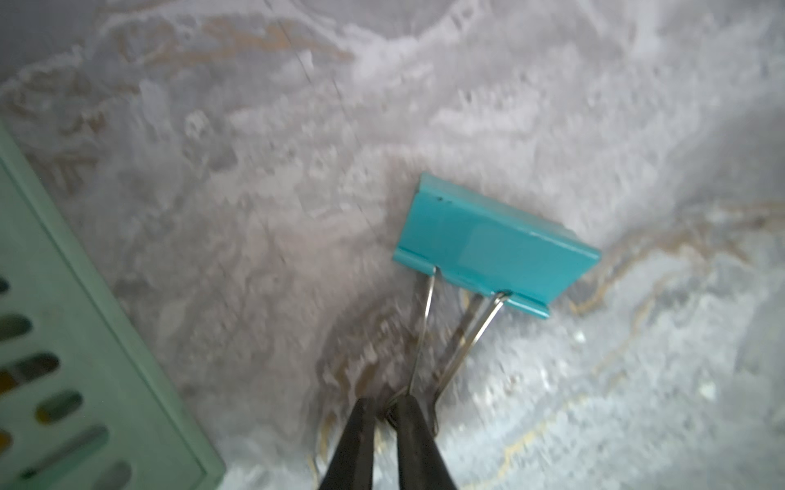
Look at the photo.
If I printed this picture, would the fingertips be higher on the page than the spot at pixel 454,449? Yes.
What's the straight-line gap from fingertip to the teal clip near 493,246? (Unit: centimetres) Roughly 6.2cm.
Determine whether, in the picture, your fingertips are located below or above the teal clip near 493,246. Below.
